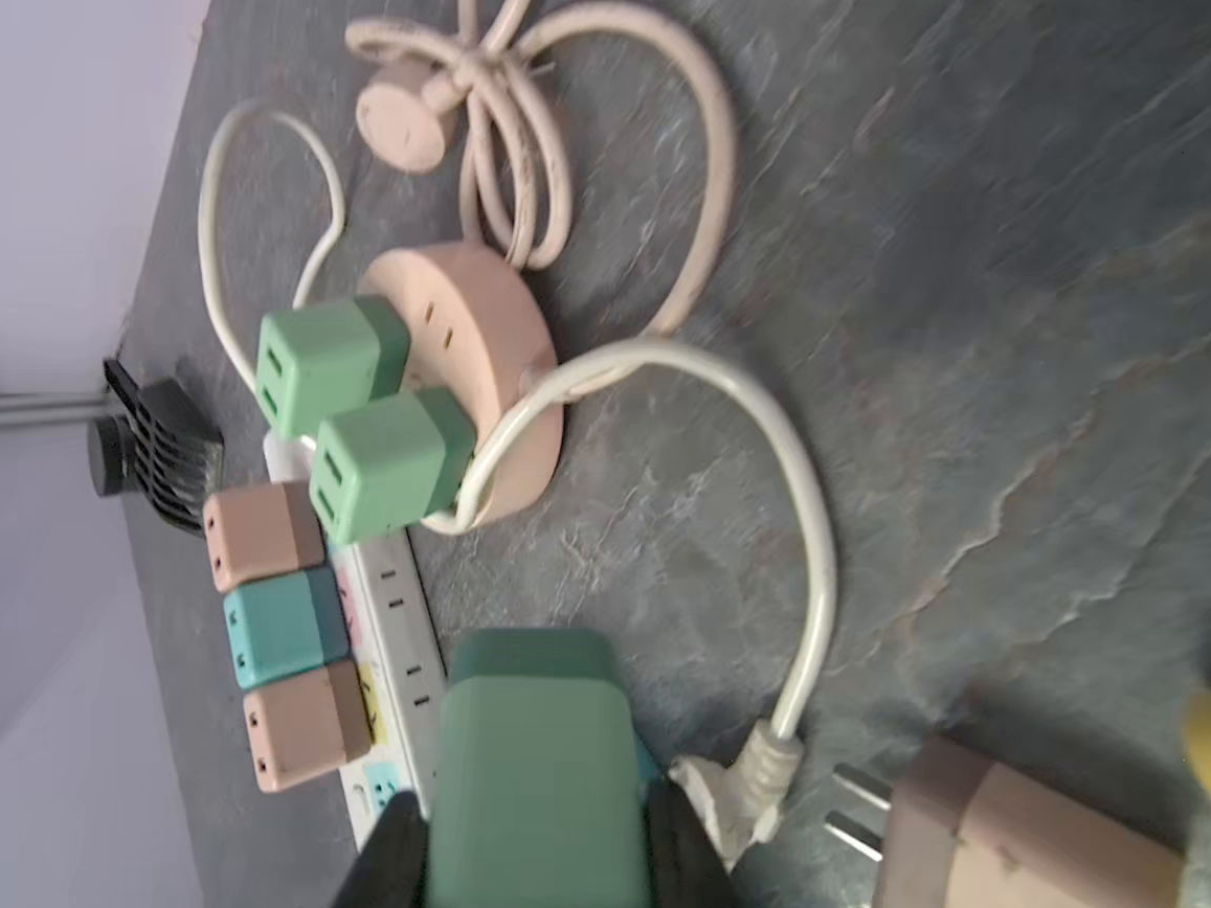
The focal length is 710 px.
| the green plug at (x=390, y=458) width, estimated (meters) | 0.040 |
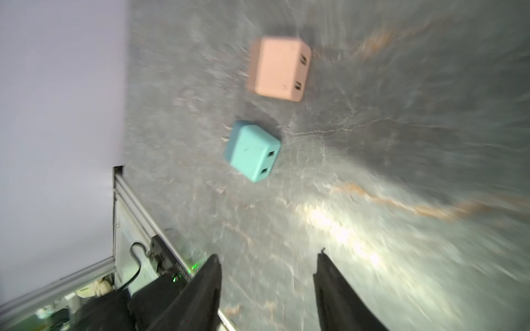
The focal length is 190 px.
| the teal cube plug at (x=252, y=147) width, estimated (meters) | 0.048 |
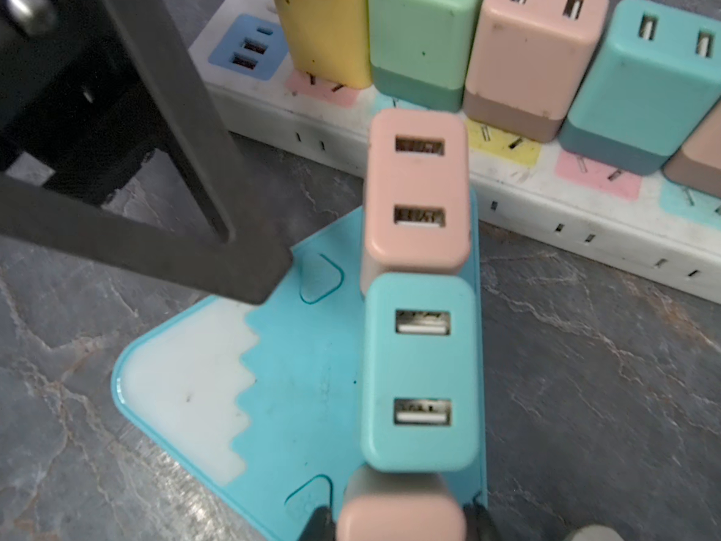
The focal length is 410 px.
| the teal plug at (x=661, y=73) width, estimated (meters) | 0.041 |
